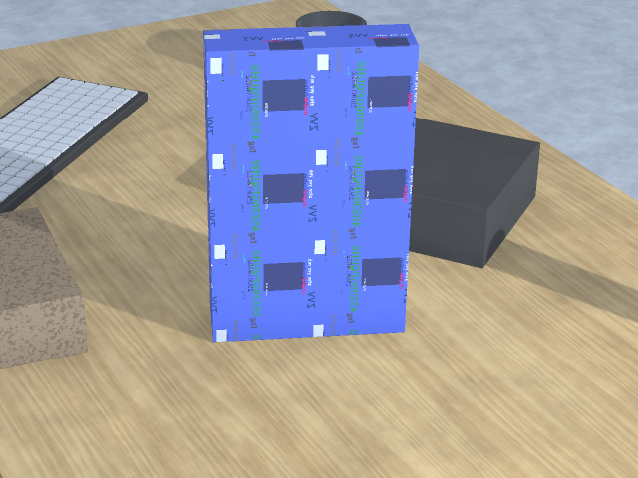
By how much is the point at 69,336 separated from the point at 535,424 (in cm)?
43.5

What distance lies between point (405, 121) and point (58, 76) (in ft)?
2.421

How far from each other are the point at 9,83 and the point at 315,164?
29.02 inches

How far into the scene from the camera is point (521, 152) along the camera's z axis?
5.414ft

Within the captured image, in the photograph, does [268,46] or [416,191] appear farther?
[416,191]

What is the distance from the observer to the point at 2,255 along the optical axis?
4.762ft

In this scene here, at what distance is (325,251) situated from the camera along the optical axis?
4.609ft

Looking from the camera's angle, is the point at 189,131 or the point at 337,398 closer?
the point at 337,398

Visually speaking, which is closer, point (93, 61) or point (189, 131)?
point (189, 131)

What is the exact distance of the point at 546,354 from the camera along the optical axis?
1.431 m

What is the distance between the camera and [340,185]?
137.3 centimetres

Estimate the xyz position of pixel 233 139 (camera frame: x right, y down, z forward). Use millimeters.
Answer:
(-75, -88, 1338)

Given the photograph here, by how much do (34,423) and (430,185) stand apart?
1.627 feet

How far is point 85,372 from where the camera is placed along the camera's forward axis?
1.392m

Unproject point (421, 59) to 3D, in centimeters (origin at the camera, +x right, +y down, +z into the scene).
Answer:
(27.5, -48.4, 407.0)

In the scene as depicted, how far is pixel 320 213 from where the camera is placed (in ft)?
4.542

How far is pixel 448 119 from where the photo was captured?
188.8 cm
